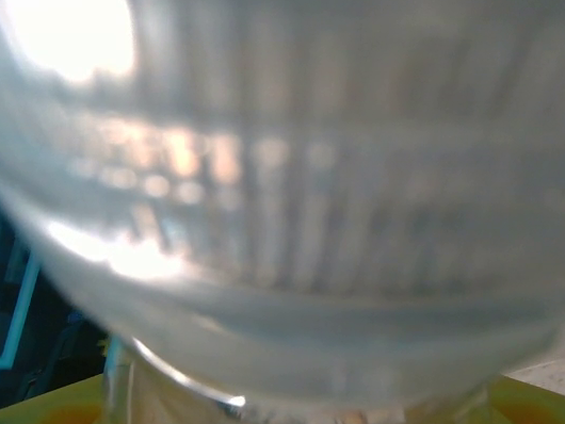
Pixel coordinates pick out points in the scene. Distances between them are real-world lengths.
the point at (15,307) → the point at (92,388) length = 27.8 inches.
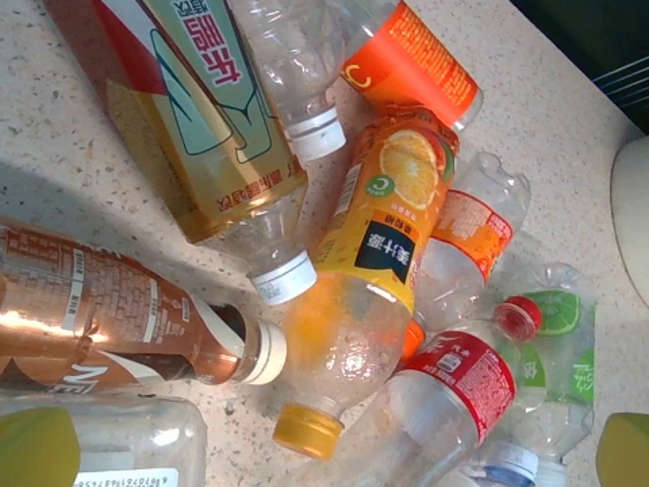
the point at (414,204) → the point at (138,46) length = 6.2 inches.
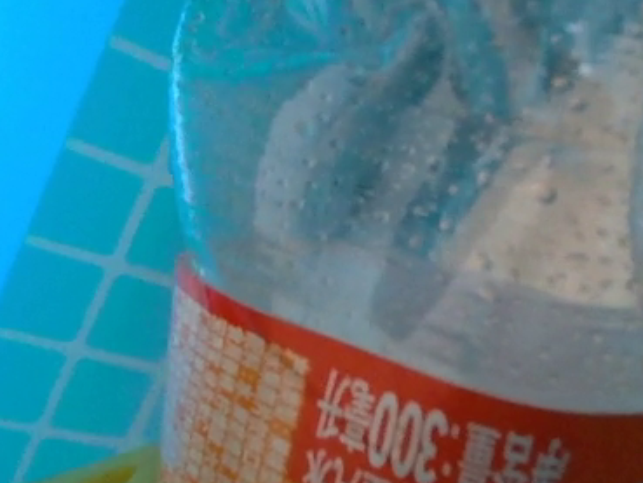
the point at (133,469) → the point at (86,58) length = 6.9 inches.
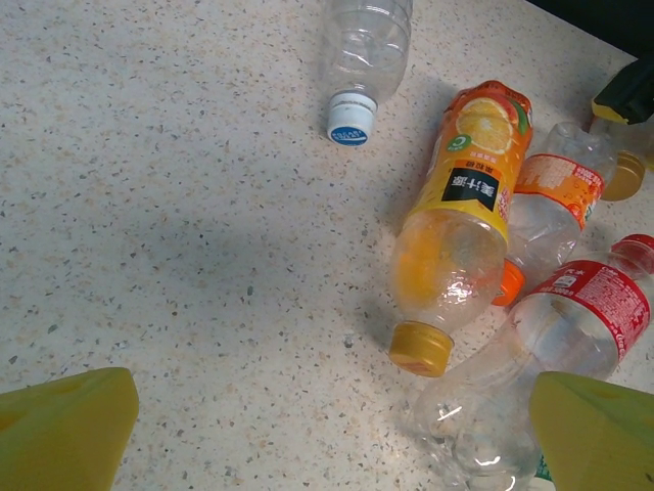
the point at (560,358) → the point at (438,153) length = 5.5 inches.
